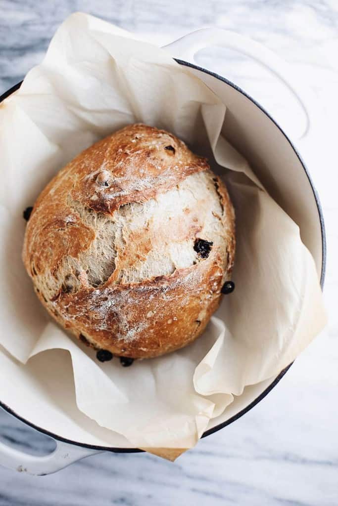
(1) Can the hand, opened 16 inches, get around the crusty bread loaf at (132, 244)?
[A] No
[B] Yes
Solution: B
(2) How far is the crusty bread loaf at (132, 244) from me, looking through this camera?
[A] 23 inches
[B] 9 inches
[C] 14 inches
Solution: A
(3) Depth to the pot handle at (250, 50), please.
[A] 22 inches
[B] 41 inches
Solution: A
